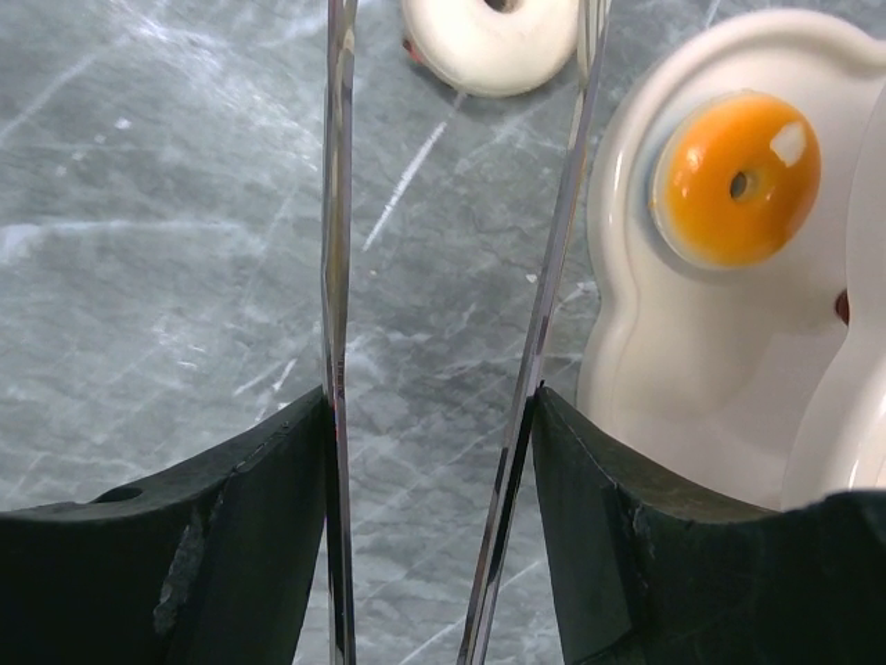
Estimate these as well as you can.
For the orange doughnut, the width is 66 millimetres.
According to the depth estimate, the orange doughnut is 216 millimetres from the camera.
